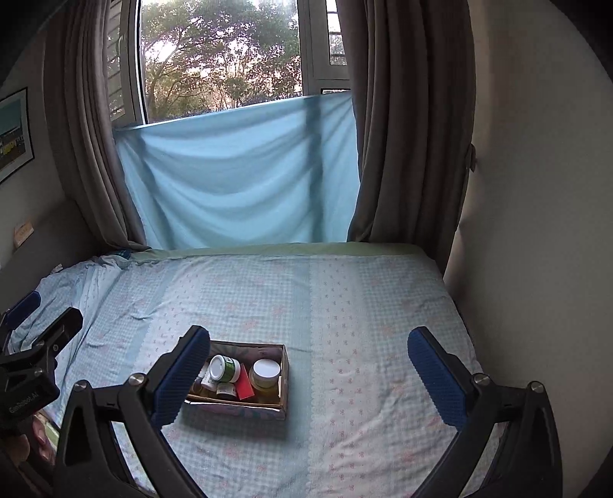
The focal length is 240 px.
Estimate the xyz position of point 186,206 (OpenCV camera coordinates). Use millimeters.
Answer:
(-647, -299, 1116)

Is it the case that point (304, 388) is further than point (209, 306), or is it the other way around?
point (209, 306)

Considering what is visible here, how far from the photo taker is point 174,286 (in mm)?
842

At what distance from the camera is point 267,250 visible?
0.983 meters

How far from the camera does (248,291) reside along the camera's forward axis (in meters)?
0.813

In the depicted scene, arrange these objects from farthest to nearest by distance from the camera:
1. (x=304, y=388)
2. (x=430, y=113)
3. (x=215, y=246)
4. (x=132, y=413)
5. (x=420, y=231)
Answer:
1. (x=215, y=246)
2. (x=420, y=231)
3. (x=430, y=113)
4. (x=304, y=388)
5. (x=132, y=413)

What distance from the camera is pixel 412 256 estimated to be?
0.894m

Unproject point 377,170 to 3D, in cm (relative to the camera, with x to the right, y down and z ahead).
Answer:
(25.7, -33.2, 77.7)

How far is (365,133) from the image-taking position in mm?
724

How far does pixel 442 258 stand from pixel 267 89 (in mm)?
1083

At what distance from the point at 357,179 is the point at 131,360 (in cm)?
117.8

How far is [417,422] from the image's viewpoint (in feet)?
1.409

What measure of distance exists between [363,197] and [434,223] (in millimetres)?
359

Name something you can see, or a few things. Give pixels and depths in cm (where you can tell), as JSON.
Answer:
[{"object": "shallow cardboard box", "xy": [282, 398], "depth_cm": 44.7}, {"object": "wall", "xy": [536, 192]}, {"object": "white lid", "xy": [218, 367], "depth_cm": 50.9}]

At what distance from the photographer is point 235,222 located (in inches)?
46.37

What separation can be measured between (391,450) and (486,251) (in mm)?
731

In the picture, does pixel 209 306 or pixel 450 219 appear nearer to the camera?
pixel 209 306

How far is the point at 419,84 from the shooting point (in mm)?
551
